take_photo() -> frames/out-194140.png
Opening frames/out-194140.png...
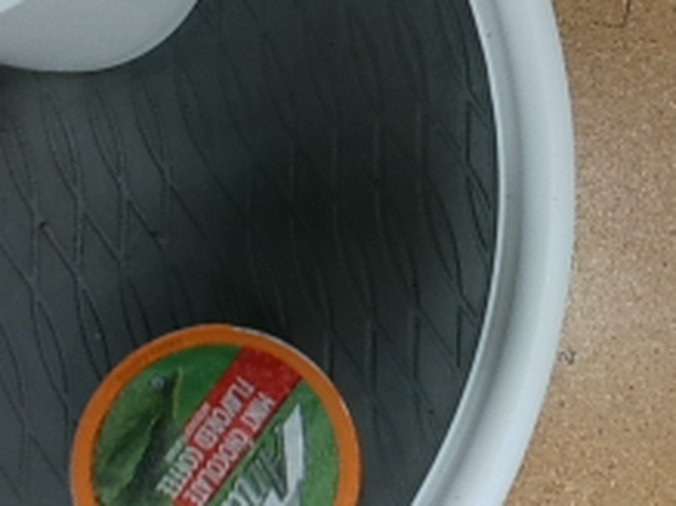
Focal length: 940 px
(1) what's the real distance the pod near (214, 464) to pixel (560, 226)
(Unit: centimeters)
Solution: 8.8 centimetres
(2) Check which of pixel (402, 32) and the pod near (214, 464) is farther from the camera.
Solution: Pixel (402, 32) is farther.
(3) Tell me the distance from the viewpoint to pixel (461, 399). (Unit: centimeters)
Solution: 21.2 centimetres or so.
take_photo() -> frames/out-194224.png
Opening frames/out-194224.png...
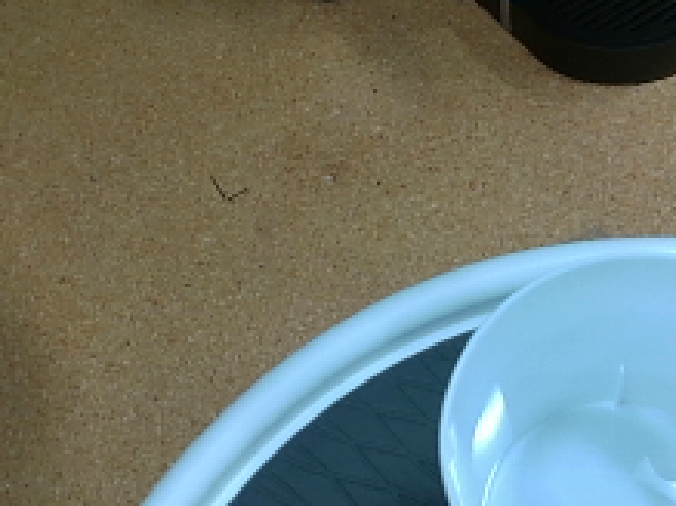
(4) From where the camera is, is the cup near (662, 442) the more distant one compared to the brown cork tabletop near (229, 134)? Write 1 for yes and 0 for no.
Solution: 0
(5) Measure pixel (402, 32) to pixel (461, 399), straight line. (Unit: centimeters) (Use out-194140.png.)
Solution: Around 8.4 centimetres, point to point.
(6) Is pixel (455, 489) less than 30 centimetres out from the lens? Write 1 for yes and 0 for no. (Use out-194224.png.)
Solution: 1
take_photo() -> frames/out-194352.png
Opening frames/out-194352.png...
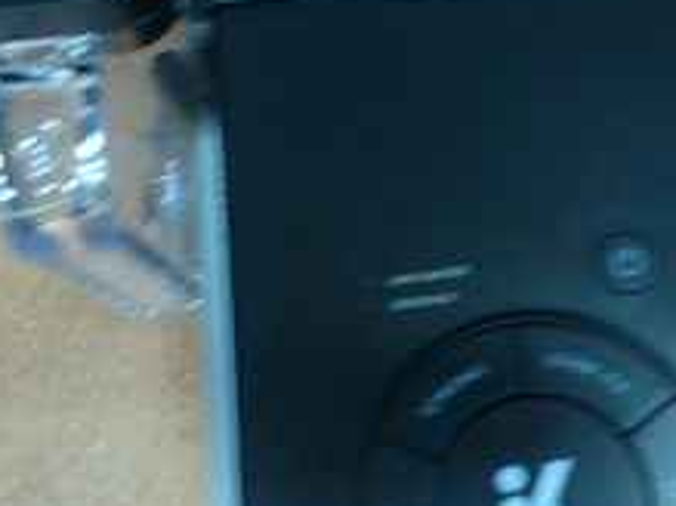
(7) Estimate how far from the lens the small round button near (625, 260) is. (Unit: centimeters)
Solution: Somewhere near 18.2 centimetres.
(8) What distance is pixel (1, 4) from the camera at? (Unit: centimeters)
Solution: Pixel (1, 4) sits about 20.5 centimetres away.
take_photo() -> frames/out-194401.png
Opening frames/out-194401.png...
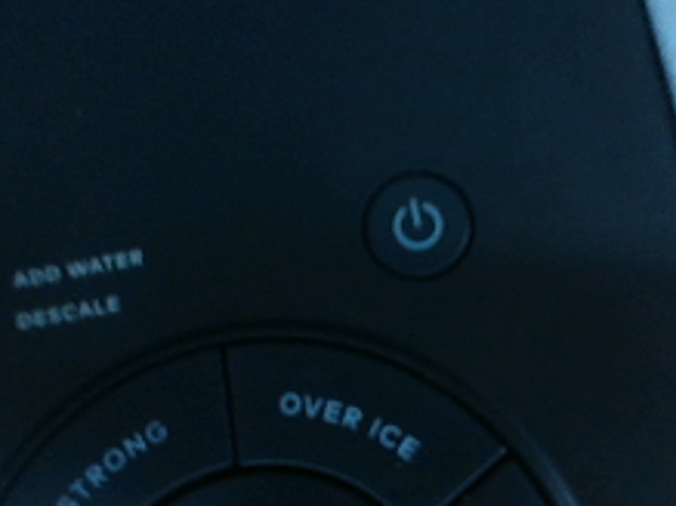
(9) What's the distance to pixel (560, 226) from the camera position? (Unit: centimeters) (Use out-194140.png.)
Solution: Roughly 20.2 centimetres.
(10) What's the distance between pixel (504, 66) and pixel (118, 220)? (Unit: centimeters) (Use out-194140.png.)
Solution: The distance is about 9.2 centimetres.
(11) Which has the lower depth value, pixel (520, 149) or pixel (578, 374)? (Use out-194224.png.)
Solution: Pixel (578, 374) is closer.
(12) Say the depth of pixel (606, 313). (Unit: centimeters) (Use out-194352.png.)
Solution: Looks like 18.0 centimetres.
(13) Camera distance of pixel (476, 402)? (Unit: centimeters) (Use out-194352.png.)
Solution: Approximately 17.7 centimetres.
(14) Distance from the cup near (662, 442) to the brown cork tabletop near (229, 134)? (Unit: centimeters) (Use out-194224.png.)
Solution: 37.4 centimetres
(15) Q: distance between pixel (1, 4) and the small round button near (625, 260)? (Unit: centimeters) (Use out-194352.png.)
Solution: They're about 14.0 centimetres apart.
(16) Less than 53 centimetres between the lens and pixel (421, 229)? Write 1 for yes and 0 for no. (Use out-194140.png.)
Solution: 1
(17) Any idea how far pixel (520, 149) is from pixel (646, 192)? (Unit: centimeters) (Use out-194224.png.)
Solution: They're about 7.1 centimetres apart.
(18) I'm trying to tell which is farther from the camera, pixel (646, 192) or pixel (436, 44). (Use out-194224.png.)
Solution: Pixel (436, 44), by depth.
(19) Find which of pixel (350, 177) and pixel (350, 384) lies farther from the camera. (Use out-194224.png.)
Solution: Farther: pixel (350, 177)
